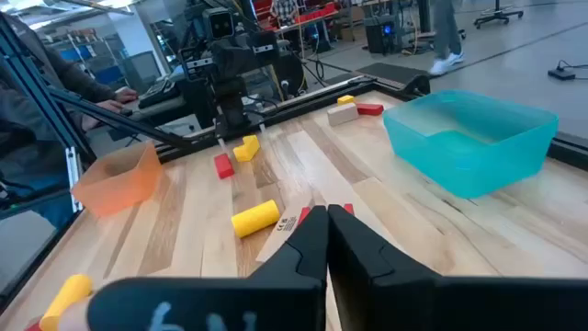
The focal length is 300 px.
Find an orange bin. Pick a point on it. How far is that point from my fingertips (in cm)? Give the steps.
Where the fingertips would meet: pixel (325, 218), depth ~ 10.9 cm
Orange bin: pixel (117, 183), depth ~ 54.4 cm
Ahead = object depth - fingertip depth = 54.4 - 10.9 = 43.5 cm
Right of the fingertips ~ -33.8 cm
Down from the fingertips ~ 1.1 cm
Total distance = sqrt(ahead**2 + right**2 + down**2) = sqrt(43.5**2 + (-33.8)**2 + 1.1**2) = 55.1 cm
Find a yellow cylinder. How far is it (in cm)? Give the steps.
Pixel: (250, 221)
Opposite edges: (234, 228), (277, 209)
Apparent size = sqrt((277 - 234)**2 + (228 - 209)**2) = 47 px
True size ~ 6.0 cm
Distance = focal length * true size / apparent size = 300 * 6.0 / 47 = 38.3 cm
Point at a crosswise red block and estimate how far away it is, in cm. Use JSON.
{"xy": [225, 171], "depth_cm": 57.1}
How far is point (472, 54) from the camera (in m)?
3.067
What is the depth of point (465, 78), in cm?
264.4
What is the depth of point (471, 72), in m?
2.735
